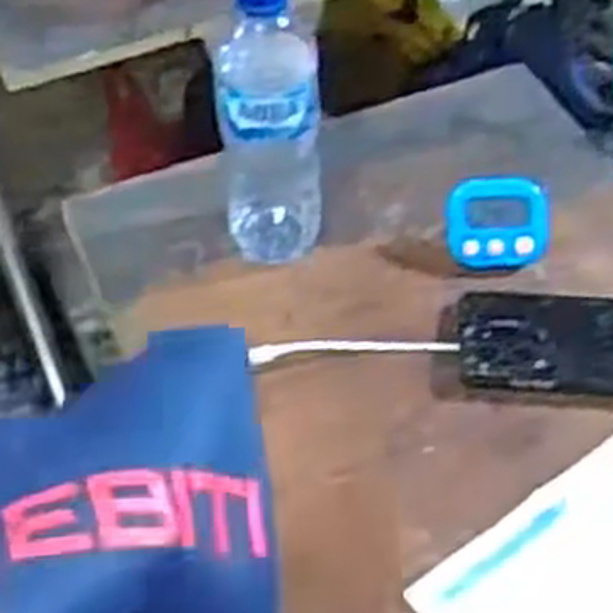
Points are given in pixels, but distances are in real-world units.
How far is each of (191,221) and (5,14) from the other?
0.34 m

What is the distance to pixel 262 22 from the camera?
772mm

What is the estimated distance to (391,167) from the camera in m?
0.96

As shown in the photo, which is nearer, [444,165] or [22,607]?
[22,607]

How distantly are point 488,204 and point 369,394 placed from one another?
174 millimetres

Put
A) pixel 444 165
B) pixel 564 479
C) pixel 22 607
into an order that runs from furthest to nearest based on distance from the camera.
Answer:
pixel 444 165, pixel 564 479, pixel 22 607

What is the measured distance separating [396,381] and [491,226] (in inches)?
5.60

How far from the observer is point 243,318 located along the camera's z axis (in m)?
0.87

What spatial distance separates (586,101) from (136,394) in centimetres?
132.7

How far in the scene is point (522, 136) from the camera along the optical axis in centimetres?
98.2

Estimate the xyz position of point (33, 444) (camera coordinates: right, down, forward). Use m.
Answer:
(-0.097, 0.048, 0.446)

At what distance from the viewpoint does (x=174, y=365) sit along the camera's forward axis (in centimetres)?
46.4

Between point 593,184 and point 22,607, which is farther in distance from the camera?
point 593,184

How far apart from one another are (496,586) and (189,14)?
0.62m

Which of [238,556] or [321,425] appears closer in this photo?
[238,556]

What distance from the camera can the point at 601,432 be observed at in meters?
0.80

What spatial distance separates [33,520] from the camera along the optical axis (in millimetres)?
400

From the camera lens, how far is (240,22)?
77.4 centimetres

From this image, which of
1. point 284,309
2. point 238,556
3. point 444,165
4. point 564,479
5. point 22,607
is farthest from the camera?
point 444,165

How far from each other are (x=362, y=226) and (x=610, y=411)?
0.792ft

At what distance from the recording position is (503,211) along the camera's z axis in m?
0.89

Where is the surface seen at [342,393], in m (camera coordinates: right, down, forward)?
(0.023, 0.056, 0.814)

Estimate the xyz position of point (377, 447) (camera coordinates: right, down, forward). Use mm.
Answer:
(46, 90, 805)
